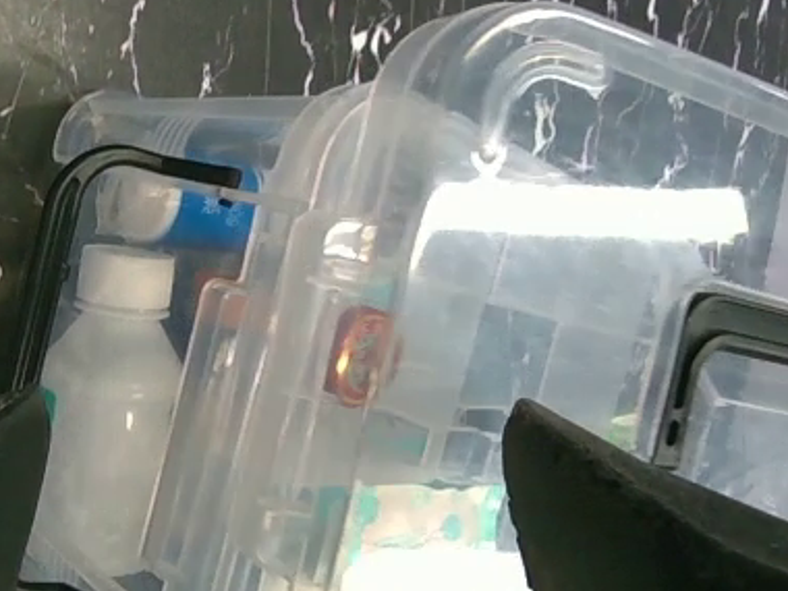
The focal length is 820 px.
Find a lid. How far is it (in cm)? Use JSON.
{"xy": [121, 278], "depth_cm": 24.0}
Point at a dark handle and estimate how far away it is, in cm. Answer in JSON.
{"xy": [747, 326], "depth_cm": 17.7}
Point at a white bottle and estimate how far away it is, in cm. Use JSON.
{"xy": [113, 372], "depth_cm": 23.7}
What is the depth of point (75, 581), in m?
0.204
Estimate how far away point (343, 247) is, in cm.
16.8
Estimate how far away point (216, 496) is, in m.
0.162
